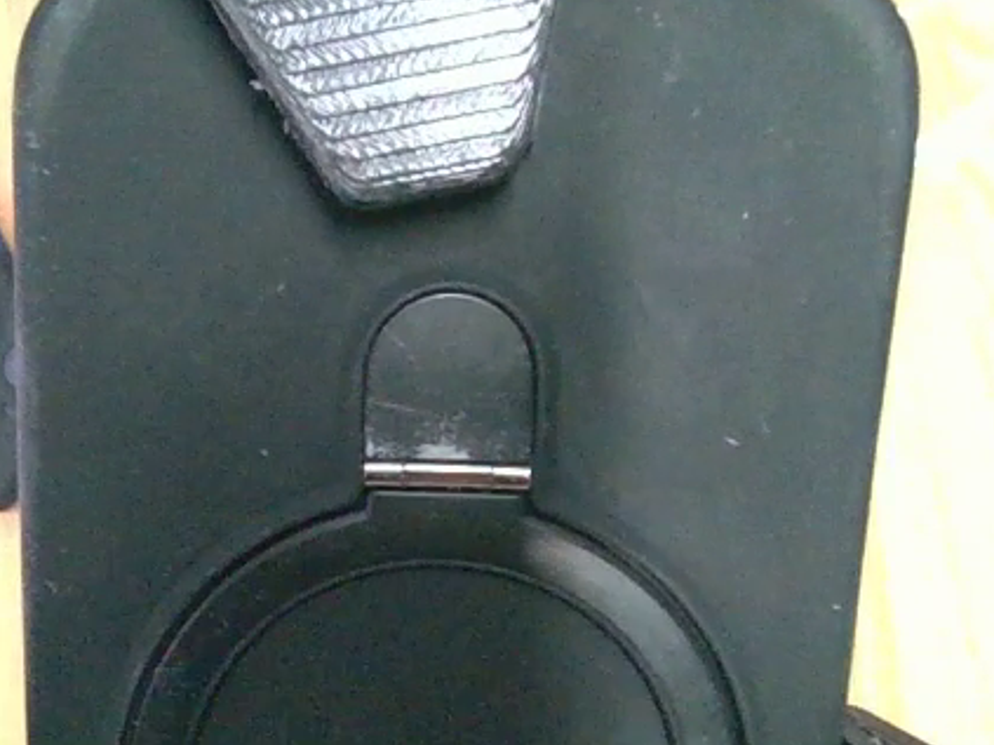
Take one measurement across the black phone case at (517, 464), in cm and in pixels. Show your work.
Physical span ≈ 7.4 cm
Opposite edges: (22, 464), (870, 464)
Span in pixels = 870 − 22 = 848 px
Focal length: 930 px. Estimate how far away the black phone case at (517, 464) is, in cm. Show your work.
Depth = focal length × physical span / span in pixels = 930 × 7.4 / 848 = 8.1 cm
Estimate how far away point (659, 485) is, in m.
0.079
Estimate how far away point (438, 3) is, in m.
0.072
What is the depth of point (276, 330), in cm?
8.0
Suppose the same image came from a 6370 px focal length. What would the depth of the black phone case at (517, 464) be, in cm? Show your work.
Depth = focal length × physical span / span in pixels = 6370 × 7.4 / 848 = 55.6 cm
